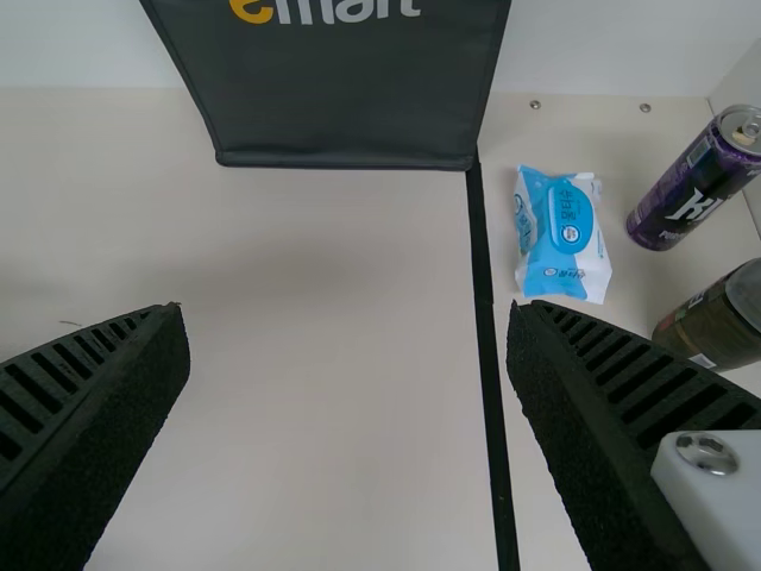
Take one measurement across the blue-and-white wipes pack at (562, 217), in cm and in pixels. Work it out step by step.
Actual size: about 12.1 cm
Opposite edges: (562, 176), (563, 293)
Apparent size = sqrt((563 - 562)^2 + (293 - 176)^2) = 117 px
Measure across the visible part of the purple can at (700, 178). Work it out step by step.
Actual size: about 5.6 cm
Opposite edges: (679, 157), (724, 201)
Apparent size = sqrt((724 - 679)^2 + (201 - 157)^2) = 63 px
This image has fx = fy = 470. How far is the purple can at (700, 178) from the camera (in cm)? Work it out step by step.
Distance = focal length * actual size / apparent size = 470 * 5.6 / 63 = 41.8 cm
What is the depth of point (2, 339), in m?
0.45
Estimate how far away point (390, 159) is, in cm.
53.3
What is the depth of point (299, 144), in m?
0.52
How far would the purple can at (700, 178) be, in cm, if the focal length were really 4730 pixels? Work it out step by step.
Distance = focal length * actual size / apparent size = 4730 * 5.6 / 63 = 420.4 cm
